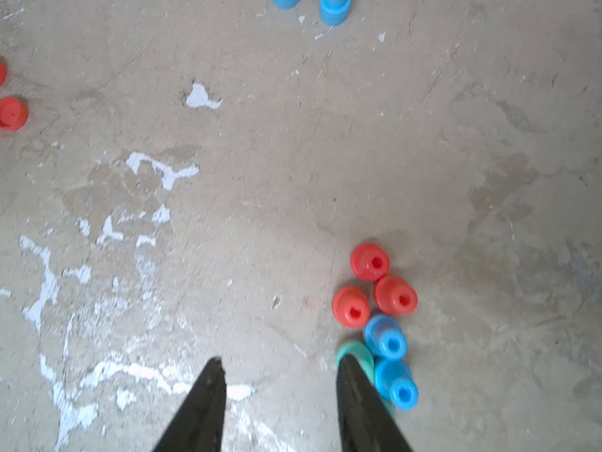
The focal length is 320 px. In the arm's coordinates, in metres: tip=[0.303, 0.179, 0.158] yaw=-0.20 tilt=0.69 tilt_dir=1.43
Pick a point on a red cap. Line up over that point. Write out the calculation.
Red cap: pixel (395, 294)
Spot straight below the gripper: (288, 311)
Gap right in the image ≈ 0.069 m
Gap up in the image ≈ 0.015 m
Image right, in the arm's axes = (cos(yaw), sin(yaw)) = (cos(-0.20), sin(-0.20)) = (0.980, -0.199)
Image up, in the arm's axes = (-sin(yaw), cos(yaw)) = (0.199, 0.980)
Move = gap right * image right + gap up * image up = 0.069 * (0.980, -0.199) + 0.015 * (0.199, 0.980) = (0.071, 0.001) m
Goal = tip + move = (0.303, 0.179) + (0.071, 0.001) = (0.374, 0.180) m
Distance to move = sqrt(0.071^2 + 0.001^2) = 0.071 m
Lined up to begin with (within 0.02 m)? 0.071 >= 0.02, so no
